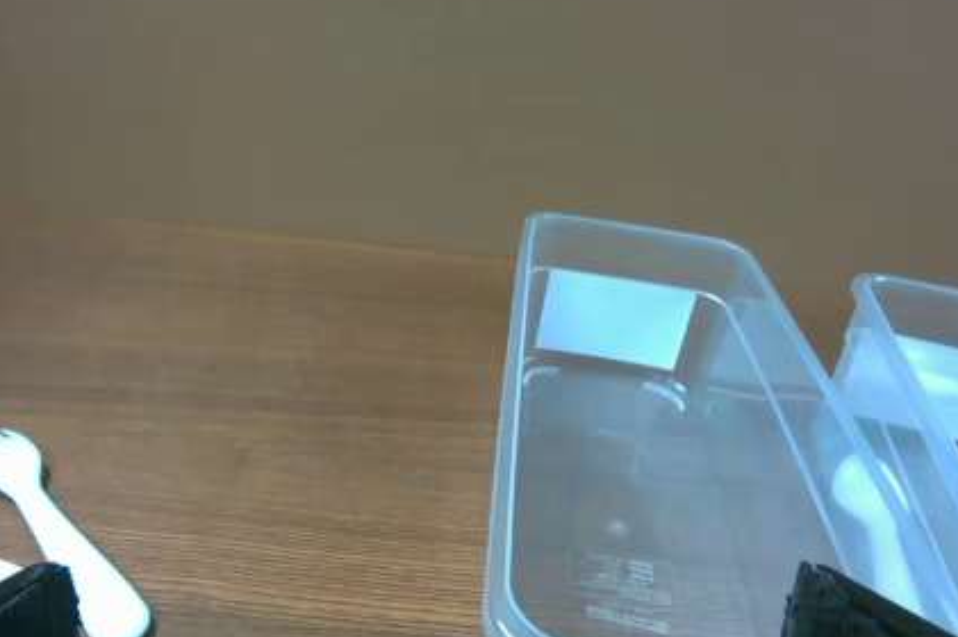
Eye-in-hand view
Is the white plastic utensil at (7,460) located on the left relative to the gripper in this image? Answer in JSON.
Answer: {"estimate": true}
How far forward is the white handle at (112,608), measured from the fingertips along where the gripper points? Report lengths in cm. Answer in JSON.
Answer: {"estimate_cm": 13.6}
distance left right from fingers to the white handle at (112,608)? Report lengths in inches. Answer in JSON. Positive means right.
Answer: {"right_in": -4.9}
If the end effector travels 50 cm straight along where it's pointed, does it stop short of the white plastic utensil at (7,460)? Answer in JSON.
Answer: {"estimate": false}
